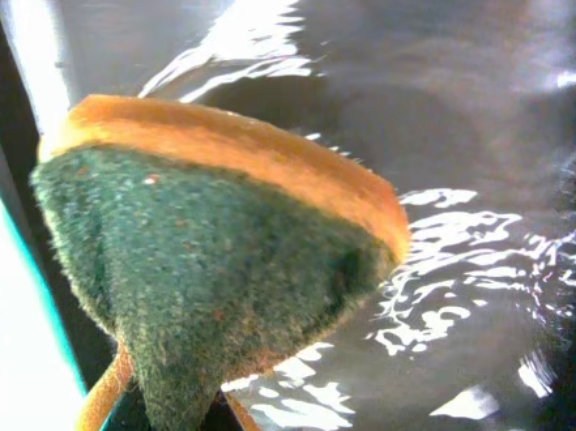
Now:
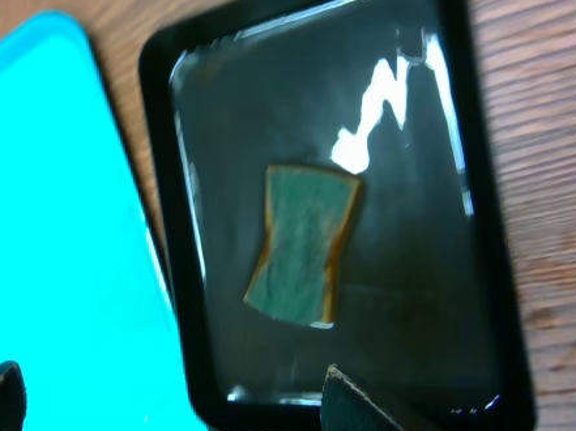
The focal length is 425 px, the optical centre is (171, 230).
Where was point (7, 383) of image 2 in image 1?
on the gripper
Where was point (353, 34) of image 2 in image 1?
out of view
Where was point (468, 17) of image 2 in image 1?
out of view
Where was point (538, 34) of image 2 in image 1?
out of view
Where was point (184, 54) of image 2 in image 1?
out of view
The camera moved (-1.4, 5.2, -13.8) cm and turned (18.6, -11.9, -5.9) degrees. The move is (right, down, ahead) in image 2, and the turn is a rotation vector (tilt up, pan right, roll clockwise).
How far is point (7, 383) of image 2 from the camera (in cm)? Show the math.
Match in image 1: it moves with the camera, so can't triangulate
Depth: about 8.6 cm
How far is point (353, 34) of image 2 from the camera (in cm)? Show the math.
Match in image 1: out of view, so can't triangulate
Depth: about 26.0 cm
